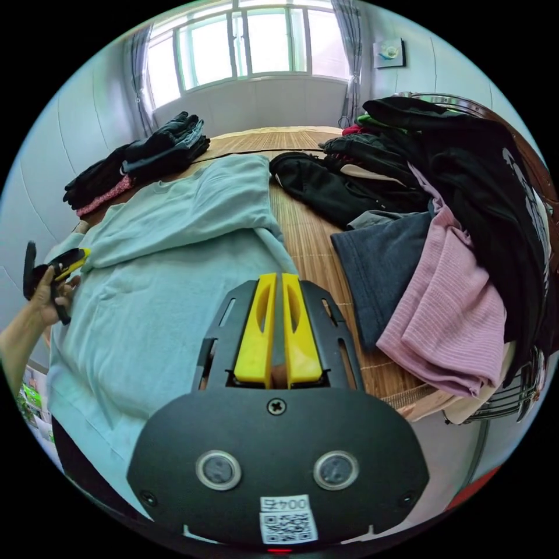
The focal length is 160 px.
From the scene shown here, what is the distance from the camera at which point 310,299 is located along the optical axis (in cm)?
9.4

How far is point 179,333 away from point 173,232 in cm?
13.2

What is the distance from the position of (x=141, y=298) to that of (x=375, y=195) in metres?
0.38

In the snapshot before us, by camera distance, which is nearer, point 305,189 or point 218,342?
point 218,342

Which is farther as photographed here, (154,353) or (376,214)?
(376,214)

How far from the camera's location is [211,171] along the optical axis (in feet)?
0.82

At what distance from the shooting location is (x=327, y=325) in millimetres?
79

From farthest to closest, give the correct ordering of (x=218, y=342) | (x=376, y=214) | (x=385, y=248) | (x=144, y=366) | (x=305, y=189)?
(x=305, y=189) → (x=376, y=214) → (x=385, y=248) → (x=144, y=366) → (x=218, y=342)

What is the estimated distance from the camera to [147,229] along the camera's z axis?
0.733 feet

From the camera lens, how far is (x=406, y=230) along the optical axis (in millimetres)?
152

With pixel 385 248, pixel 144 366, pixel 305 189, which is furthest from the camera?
pixel 305 189

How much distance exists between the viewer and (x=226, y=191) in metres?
0.20

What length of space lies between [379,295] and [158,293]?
22.4cm

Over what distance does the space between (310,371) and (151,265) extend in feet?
0.73

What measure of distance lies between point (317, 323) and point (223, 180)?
0.833 feet

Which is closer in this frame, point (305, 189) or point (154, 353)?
point (154, 353)

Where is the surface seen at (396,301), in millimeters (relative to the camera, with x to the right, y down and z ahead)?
(101, 15, 121)

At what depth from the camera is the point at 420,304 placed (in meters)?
0.11

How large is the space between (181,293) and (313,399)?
0.16 metres

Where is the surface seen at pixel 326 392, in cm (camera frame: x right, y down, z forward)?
(1.6, 3.7, 4.8)

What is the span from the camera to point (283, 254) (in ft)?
0.53

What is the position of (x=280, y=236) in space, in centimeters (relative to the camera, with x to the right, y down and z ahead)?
(0.0, -5.5, 18.4)

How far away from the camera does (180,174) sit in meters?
0.39
